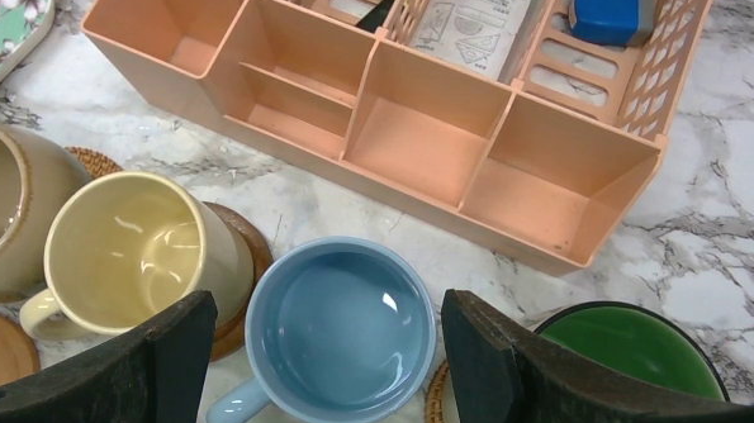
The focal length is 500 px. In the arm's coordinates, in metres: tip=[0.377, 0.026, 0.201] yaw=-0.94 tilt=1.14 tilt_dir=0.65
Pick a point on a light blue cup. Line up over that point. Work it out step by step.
Light blue cup: pixel (341, 321)
Where the gripper would land: (346, 336)
Gap right in the picture ~ -0.004 m
Gap up in the picture ~ 0.010 m
Picture right, in the arm's axes = (cos(yaw), sin(yaw)) = (cos(-0.94), sin(-0.94)) = (0.590, -0.808)
Picture up, in the arm's axes = (-sin(yaw), cos(yaw)) = (0.808, 0.590)
Move = gap right * picture right + gap up * picture up = -0.004 * (0.590, -0.808) + 0.010 * (0.808, 0.590) = (0.006, 0.009) m
Goal = tip + move = (0.377, 0.026) + (0.006, 0.009) = (0.383, 0.035) m
Distance to move = sqrt(0.006**2 + 0.009**2) = 0.011 m
Lined up before moving (within 0.02 m)? 0.011 < 0.02, so yes
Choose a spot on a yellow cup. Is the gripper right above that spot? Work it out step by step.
Yellow cup: pixel (133, 245)
Where the gripper would land: (346, 336)
Gap right in the picture ~ -0.129 m
Gap up in the picture ~ 0.054 m
Picture right, in the arm's axes = (cos(yaw), sin(yaw)) = (cos(-0.94), sin(-0.94)) = (0.590, -0.808)
Picture up, in the arm's axes = (-sin(yaw), cos(yaw)) = (0.808, 0.590)
Move = gap right * picture right + gap up * picture up = -0.129 * (0.590, -0.808) + 0.054 * (0.808, 0.590) = (-0.032, 0.136) m
Goal = tip + move = (0.377, 0.026) + (-0.032, 0.136) = (0.345, 0.162) m
Distance to move = sqrt((-0.032)**2 + 0.136**2) = 0.140 m
Lined up (within 0.02 m)? 0.140 >= 0.02, so no
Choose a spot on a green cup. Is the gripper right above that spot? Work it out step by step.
Green cup: pixel (625, 337)
Where the gripper would land: (346, 336)
Gap right in the picture ~ 0.139 m
Gap up in the picture ~ -0.007 m
Picture right, in the arm's axes = (cos(yaw), sin(yaw)) = (cos(-0.94), sin(-0.94)) = (0.590, -0.808)
Picture up, in the arm's axes = (-sin(yaw), cos(yaw)) = (0.808, 0.590)
Move = gap right * picture right + gap up * picture up = 0.139 * (0.590, -0.808) + (-0.007) * (0.808, 0.590) = (0.076, -0.116) m
Goal = tip + move = (0.377, 0.026) + (0.076, -0.116) = (0.453, -0.090) m
Distance to move = sqrt(0.076**2 + (-0.116)**2) = 0.139 m
Lined up (within 0.02 m)? 0.139 >= 0.02, so no
